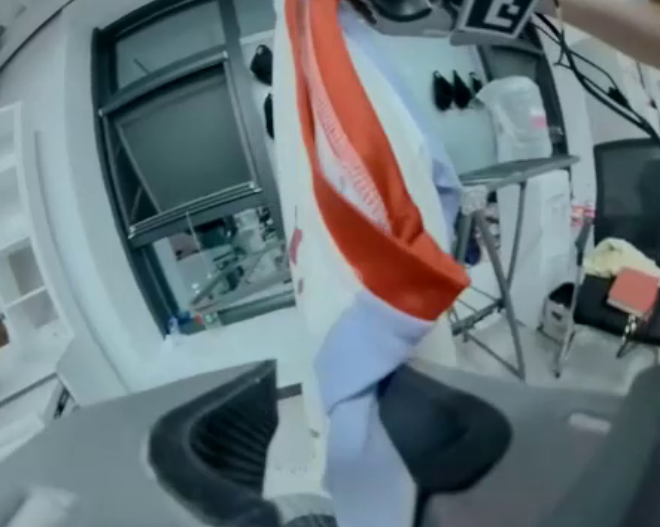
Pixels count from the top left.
Verify: the spot at (134, 225) has smaller depth from the camera than the spot at (158, 250).
Answer:
yes
Estimate the camera's range to the spot at (237, 69).
Answer:
86.1 cm
What's the z-distance of the spot at (441, 61) from the camera?
Answer:
107.6 cm
So how far away from us is the spot at (230, 82) in this picture?
Answer:
88.6 cm
What is the distance between the spot at (158, 250) and the spot at (441, 61), measured point to point?
Answer:
225.8 cm
Give the depth of the spot at (122, 340) relative to the camera.
Answer:
89.6 cm
Tell me the distance between the camera and the spot at (148, 264).
Answer:
116.5 cm
